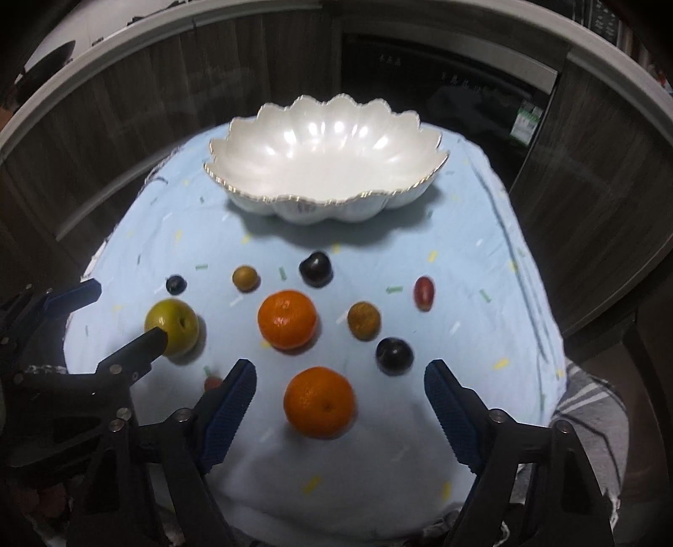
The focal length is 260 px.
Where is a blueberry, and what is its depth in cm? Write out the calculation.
Location: (393, 352)
Endpoints: (375, 356), (413, 356)
Size in the image = 413 - 375 = 38 px
Physical size ≈ 2.7 cm
Depth = focal length * physical size / size in the image = 260 * 2.7 / 38 = 18.5 cm
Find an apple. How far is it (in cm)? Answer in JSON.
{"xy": [169, 314], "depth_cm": 16.4}
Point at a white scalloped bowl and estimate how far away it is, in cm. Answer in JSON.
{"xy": [307, 162], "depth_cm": 32.4}
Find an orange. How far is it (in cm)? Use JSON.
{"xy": [319, 401], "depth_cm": 14.3}
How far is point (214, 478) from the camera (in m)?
0.136
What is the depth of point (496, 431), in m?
0.061
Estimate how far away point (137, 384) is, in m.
0.167
